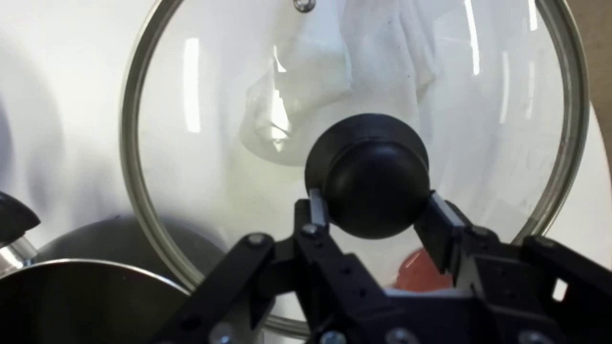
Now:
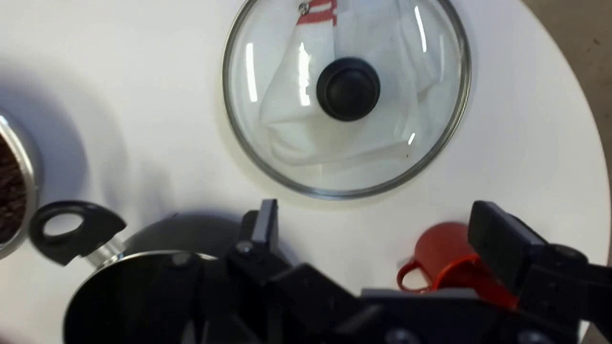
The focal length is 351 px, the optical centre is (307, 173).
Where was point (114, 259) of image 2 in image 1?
[18, 266]
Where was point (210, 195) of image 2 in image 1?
[162, 196]
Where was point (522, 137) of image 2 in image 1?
[529, 152]
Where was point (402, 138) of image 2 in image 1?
hidden
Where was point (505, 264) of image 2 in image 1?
on the gripper
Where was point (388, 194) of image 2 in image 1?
hidden
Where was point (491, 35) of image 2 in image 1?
[502, 30]
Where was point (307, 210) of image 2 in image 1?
[278, 221]
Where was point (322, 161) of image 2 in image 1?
[300, 164]
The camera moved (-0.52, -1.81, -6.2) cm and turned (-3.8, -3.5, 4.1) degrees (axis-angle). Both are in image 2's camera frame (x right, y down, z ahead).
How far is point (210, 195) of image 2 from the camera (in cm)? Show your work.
Match in image 1: (162, 196)
Lens distortion: small
Corrected for the turn = (162, 196) rotated by (3.8, 3.5, -4.1) degrees = (188, 182)
Disparity in x = 188 - 210 = -22 px
Pixels from centre = 188 - 307 = -119 px
Depth = (focal length * move right - pixels from centre * move ahead) / disparity = (351 * (-0.52) - (-119) * (-6.2)) / (-22) = (-182.52 - 737.8) / (-22) = -920.32 / (-22) = 41.8 cm
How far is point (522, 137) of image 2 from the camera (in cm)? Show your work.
Match in image 1: (529, 152)
Lens distortion: small
Corrected for the turn = (529, 152) rotated by (3.8, 3.5, -4.1) degrees = (559, 110)
Disparity in x = 559 - 522 = 37 px
Pixels from centre = 559 - 307 = 252 px
Depth = (focal length * move right - pixels from centre * move ahead) / disparity = (351 * (-0.52) - 252 * (-6.2)) / 37 = (-182.52 - (-1562.4)) / 37 = 1379.88 / 37 = 37.3 cm
